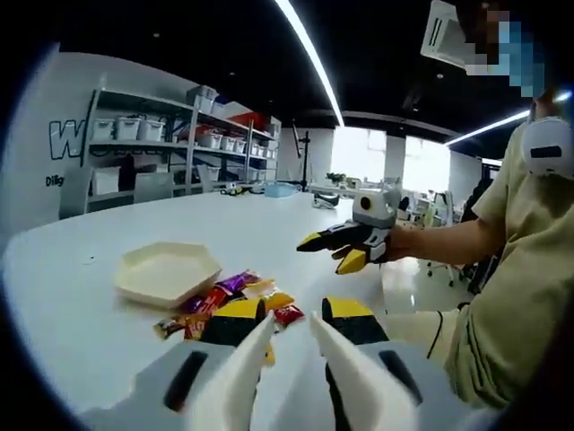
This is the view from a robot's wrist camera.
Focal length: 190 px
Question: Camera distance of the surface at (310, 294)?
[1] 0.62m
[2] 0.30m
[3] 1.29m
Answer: 2

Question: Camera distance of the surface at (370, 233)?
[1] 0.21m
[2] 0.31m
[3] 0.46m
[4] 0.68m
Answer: 2

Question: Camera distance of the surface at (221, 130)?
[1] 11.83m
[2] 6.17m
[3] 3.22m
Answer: 3

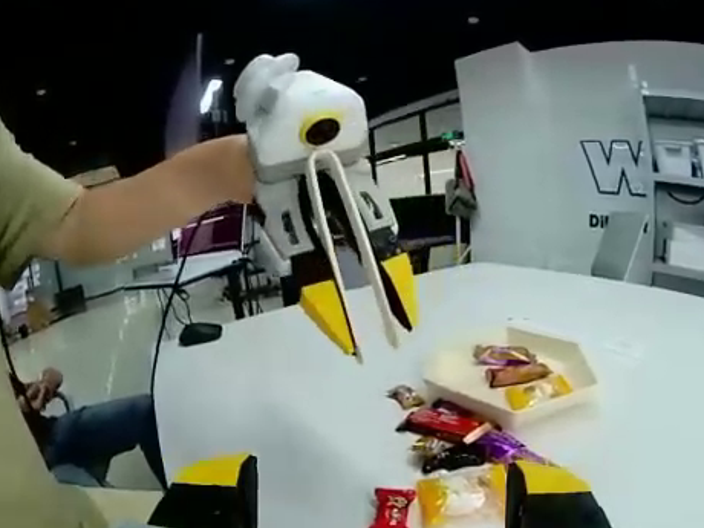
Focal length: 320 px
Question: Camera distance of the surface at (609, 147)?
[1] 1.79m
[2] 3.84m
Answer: 1

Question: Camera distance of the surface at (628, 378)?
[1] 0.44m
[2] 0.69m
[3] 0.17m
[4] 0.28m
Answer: 4

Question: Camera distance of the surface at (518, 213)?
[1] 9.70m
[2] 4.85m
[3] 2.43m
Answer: 3

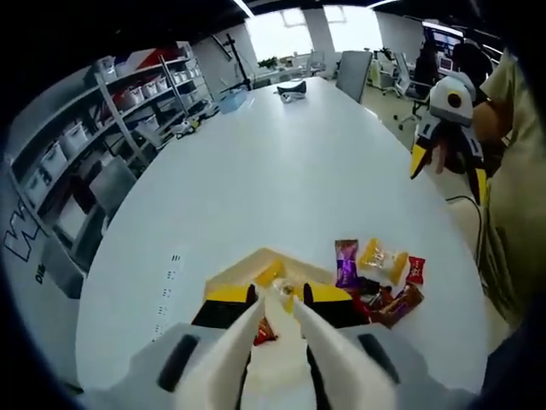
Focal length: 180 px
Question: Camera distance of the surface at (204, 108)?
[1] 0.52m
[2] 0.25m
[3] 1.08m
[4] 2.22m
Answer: 3

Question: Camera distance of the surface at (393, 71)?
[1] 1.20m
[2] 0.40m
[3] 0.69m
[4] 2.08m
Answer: 4

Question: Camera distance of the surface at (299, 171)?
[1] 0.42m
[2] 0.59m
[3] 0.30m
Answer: 1

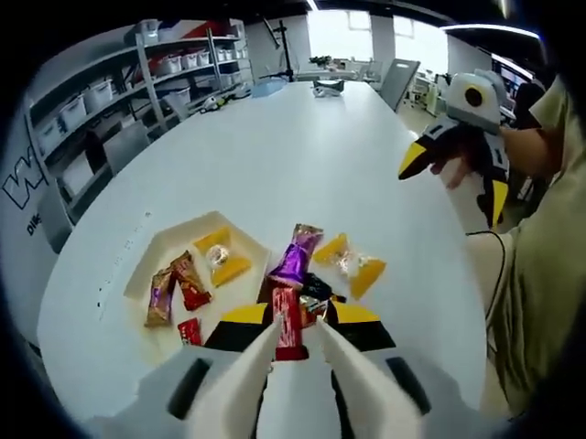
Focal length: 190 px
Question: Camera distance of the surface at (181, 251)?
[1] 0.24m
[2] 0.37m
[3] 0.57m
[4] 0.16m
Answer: 1

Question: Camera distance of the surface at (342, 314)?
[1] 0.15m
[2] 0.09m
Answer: 2

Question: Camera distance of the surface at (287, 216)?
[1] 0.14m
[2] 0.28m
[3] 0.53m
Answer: 2

